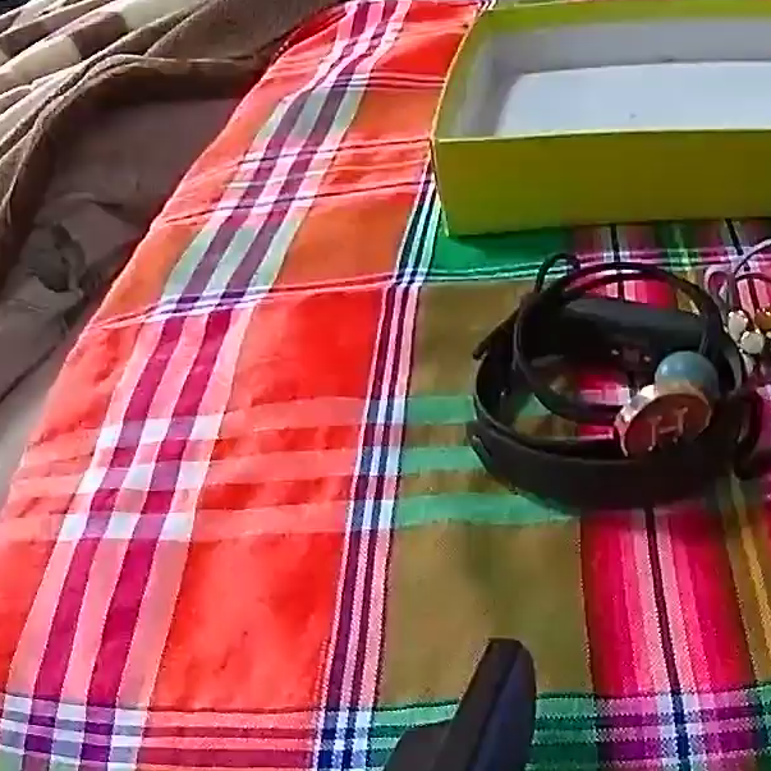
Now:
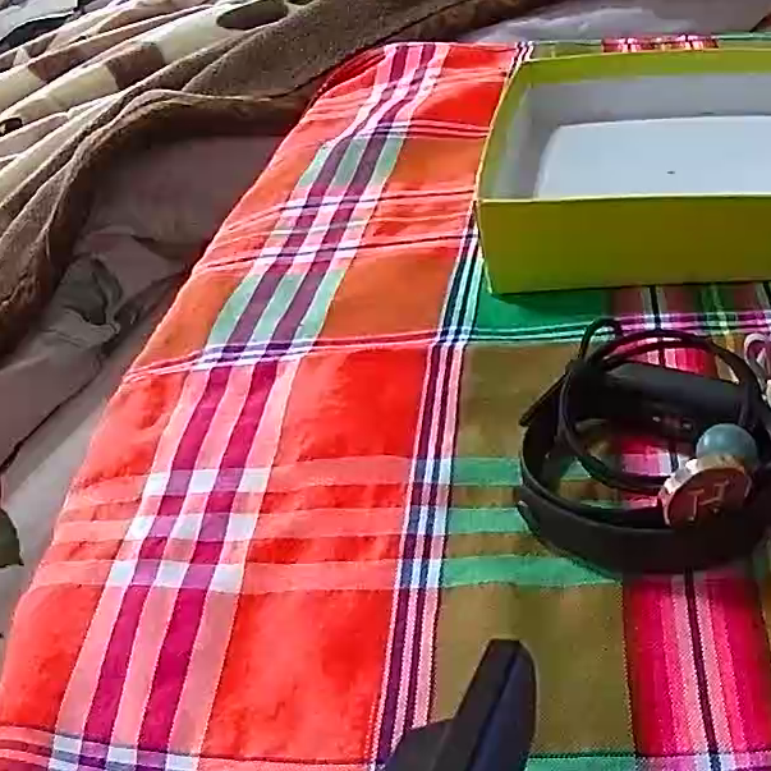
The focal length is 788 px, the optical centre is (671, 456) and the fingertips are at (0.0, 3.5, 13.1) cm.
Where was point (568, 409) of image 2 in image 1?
[523, 340]
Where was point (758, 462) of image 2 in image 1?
[719, 391]
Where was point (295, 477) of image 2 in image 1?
[248, 422]
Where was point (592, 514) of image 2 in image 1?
[548, 447]
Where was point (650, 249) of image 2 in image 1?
[609, 188]
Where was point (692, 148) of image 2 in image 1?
[654, 92]
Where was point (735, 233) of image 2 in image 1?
[698, 169]
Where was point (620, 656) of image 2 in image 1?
[578, 594]
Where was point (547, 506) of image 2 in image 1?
[502, 441]
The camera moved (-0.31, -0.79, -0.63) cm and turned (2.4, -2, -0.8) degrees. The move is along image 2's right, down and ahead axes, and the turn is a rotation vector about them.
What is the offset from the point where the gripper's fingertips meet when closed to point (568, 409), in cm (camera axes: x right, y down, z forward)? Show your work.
In image 1: (523, 340)
Lens distortion: small
With the camera's turn undone = (523, 340) rotated by (-2.4, 2, 0.8) degrees = (553, 372)
Parallax in y = 372 − 409 = -37 px
Pixels from centre = 372 − 456 = -84 px
Depth = (focal length × move down − pixels from centre × move ahead) / parallax = (788 × (-0.79) − (-84) × (-0.63)) / (-37) = (-622.52 − 52.92) / (-37) = -675.44 / (-37) = 18.3 cm
Right of the camera = (x − centre x) × depth / focal length = (568 − 671) × 18.3 / 788 = -2.4 cm
Down from the camera = (y − centre y) × depth / focal length = (409 − 456) × 18.3 / 788 = -1.1 cm
Offset = (right, down, depth) − fingertips = (-2.4, -1.1, 18.3) − (0.0, 3.5, 13.1) = (-2.4, -4.6, 5.2) cm
Between the fingers? no
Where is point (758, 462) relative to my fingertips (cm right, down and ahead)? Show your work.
In image 1: (719, 391)
Lens distortion: small
With the camera's turn undone = (719, 391) rotated by (-2.4, 2, 0.8) degrees = (747, 425)
Parallax in y = 425 − 462 = -37 px
Pixels from centre = 425 − 456 = -31 px
Depth = (focal length × move down − pixels from centre × move ahead) / parallax = (788 × (-0.79) − (-31) × (-0.63)) / (-37) = (-622.52 − 19.53) / (-37) = -642.05 / (-37) = 17.4 cm
Right of the camera = (x − centre x) × depth / focal length = (758 − 671) × 17.4 / 788 = 1.9 cm
Down from the camera = (y − centre y) × depth / focal length = (462 − 456) × 17.4 / 788 = 0.1 cm
Offset = (right, down, depth) − fingertips = (1.9, 0.1, 17.4) − (0.0, 3.5, 13.1) = (1.9, -3.4, 4.3) cm
Between the fingers? no
